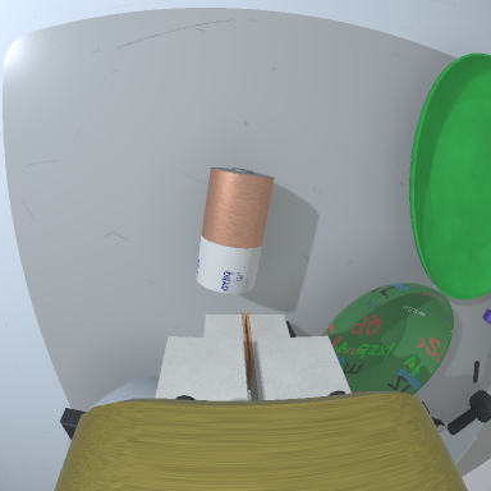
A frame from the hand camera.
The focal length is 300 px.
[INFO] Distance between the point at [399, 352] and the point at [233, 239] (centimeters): 18cm
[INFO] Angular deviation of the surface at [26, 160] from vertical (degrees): 90°
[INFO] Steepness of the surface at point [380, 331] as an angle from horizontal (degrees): 0°
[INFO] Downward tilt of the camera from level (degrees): 69°
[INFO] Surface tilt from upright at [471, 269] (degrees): 71°
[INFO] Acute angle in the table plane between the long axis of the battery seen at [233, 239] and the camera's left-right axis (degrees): 80°
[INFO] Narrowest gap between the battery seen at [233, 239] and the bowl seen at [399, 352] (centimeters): 6cm
